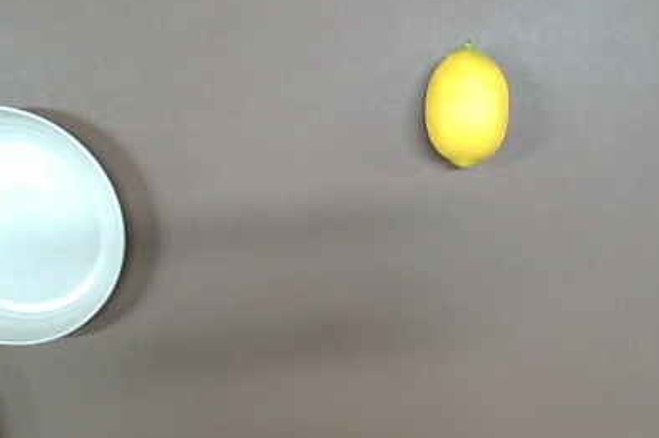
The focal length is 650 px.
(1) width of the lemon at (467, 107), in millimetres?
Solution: Around 65 mm.
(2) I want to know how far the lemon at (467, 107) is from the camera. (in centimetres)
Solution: Around 47.1 cm.
